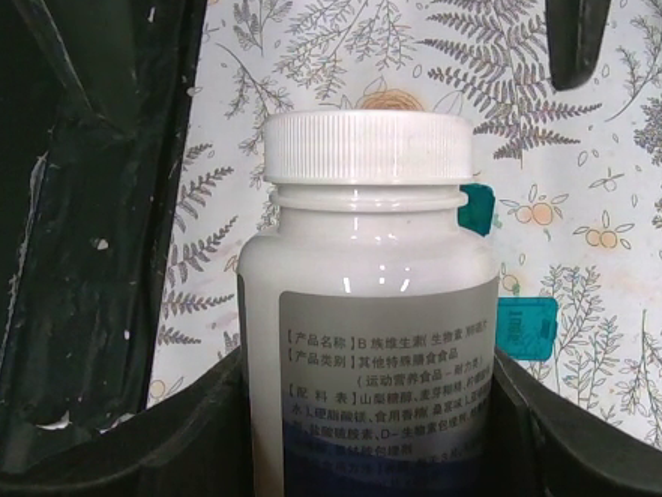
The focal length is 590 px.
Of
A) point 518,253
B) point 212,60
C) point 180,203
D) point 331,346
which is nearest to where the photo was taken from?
point 331,346

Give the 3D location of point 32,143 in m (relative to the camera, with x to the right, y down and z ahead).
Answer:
(-0.167, -0.059, 0.345)

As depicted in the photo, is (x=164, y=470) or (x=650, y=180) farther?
(x=650, y=180)

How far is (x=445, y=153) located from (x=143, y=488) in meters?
0.066

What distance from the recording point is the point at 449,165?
9.9cm

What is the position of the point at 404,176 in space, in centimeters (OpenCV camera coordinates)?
(1.2, -1.1, 9.5)

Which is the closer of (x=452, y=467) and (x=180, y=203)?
(x=452, y=467)

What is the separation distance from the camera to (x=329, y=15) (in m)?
0.359

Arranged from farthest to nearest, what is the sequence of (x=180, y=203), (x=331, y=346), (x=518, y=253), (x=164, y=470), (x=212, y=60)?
(x=212, y=60) > (x=180, y=203) > (x=518, y=253) > (x=331, y=346) > (x=164, y=470)

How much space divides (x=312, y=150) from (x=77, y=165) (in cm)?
28.1

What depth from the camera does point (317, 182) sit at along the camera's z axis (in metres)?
0.097

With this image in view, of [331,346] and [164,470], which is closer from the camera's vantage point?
[164,470]

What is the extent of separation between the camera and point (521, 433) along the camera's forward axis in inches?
3.56

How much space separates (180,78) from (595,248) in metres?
0.252

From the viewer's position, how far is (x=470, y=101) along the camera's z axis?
0.333 m

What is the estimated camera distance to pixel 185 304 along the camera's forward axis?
12.01 inches

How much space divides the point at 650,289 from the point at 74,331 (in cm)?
29.5

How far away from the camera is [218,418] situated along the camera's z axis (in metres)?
0.098

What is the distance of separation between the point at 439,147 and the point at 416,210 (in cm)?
1.1

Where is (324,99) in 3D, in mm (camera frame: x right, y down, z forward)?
(-3, -84, 340)

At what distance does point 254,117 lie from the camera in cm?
33.9

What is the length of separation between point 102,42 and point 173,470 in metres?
0.088

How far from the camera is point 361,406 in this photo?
9.5 centimetres
